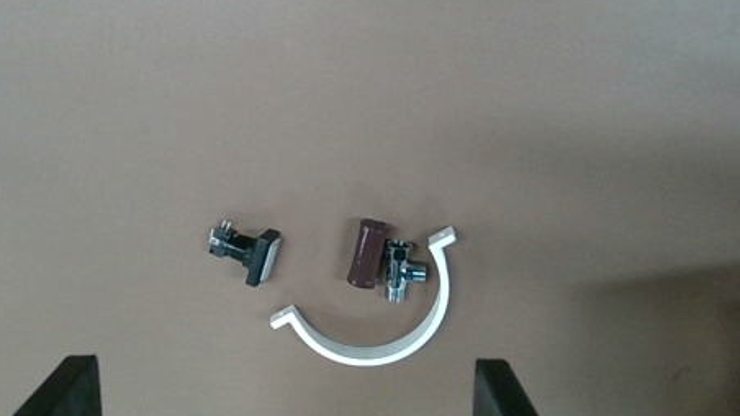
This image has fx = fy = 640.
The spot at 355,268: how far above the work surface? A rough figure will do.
It's 1 inch up.
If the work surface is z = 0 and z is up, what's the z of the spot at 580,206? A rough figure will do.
Its height is 0 inches.
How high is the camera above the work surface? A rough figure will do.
It's 23 inches up.
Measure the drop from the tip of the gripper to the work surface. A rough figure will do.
The drop is 17 inches.
